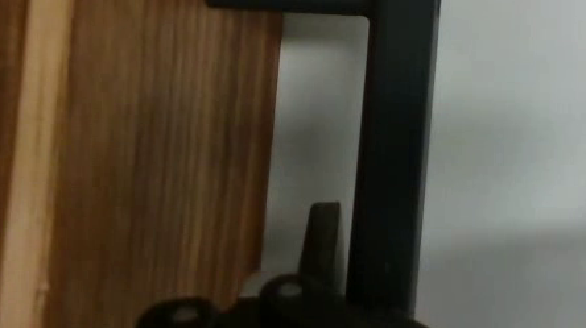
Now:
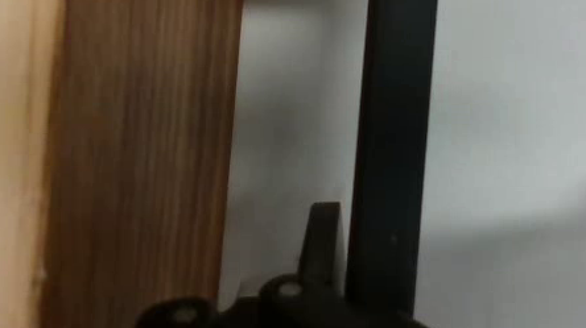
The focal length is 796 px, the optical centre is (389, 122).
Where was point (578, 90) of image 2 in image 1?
out of view
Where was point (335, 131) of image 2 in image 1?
out of view
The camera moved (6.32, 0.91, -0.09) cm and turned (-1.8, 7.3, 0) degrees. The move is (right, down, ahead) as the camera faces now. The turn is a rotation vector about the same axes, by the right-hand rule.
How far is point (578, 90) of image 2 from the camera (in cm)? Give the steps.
Match in image 1: out of view, so can't triangulate
Depth ≈ 22.8 cm
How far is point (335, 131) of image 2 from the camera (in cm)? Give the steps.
Match in image 1: out of view, so can't triangulate
Depth ≈ 23.4 cm
